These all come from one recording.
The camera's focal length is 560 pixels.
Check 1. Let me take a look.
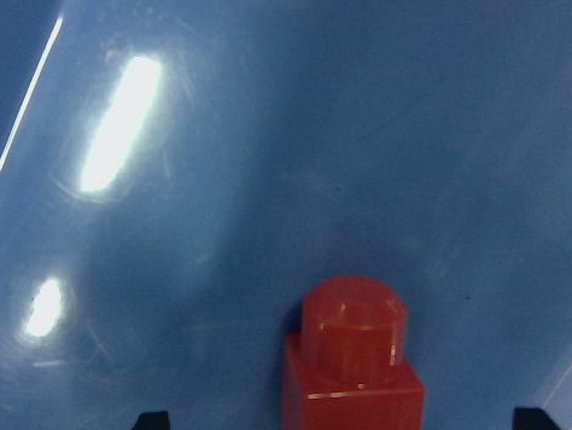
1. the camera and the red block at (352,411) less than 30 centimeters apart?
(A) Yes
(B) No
A
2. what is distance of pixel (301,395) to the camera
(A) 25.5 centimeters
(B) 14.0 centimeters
B
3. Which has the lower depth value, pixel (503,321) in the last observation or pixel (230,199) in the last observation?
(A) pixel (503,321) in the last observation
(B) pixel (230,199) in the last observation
B
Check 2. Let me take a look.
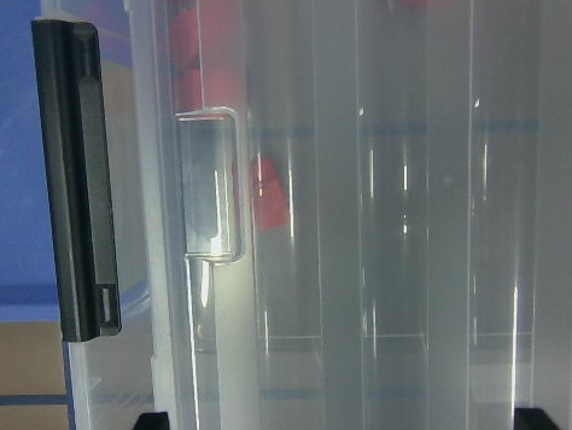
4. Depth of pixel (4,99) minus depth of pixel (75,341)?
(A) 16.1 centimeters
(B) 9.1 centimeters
A
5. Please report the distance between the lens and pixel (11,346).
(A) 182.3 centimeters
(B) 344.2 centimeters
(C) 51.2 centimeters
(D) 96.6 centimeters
C
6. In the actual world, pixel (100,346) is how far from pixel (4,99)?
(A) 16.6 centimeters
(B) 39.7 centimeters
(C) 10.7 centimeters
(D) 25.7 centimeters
D
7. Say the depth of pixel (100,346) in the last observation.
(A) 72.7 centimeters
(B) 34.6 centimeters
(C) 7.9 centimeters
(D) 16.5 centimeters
B
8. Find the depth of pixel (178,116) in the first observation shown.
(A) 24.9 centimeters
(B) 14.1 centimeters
B
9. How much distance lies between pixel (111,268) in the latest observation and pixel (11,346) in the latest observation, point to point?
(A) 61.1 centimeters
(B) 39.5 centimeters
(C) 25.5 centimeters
C
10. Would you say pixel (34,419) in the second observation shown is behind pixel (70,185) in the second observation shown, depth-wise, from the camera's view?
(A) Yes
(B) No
A
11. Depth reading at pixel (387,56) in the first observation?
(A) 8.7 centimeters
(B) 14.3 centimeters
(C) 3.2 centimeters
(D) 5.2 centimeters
B
